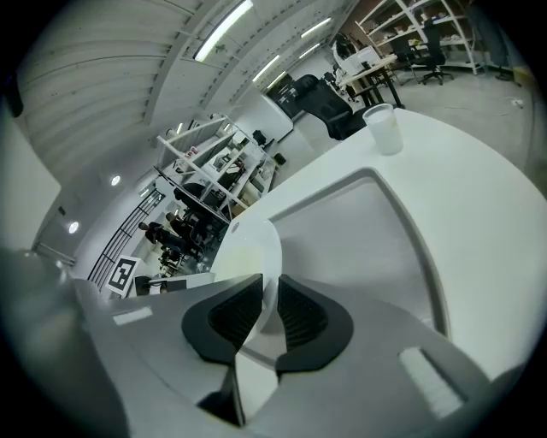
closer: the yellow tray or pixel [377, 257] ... not in this picture
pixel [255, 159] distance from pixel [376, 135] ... 243.7 centimetres
